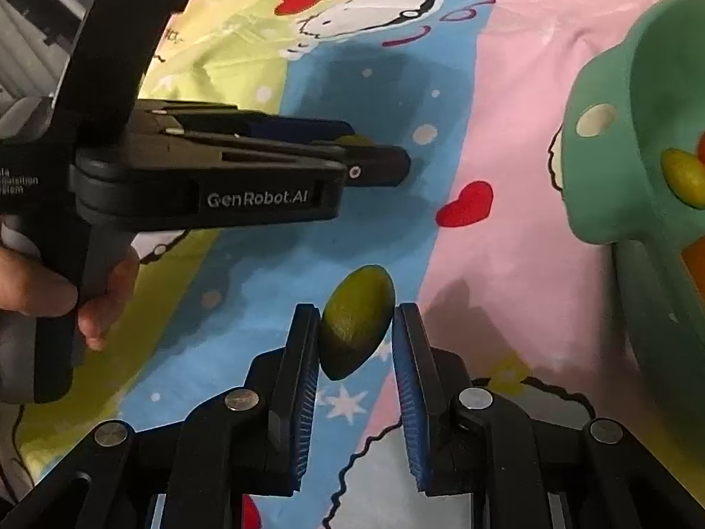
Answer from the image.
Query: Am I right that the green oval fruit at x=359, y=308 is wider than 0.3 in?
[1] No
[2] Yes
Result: 2
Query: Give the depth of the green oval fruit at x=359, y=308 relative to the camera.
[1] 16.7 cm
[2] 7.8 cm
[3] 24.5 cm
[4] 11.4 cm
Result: 4
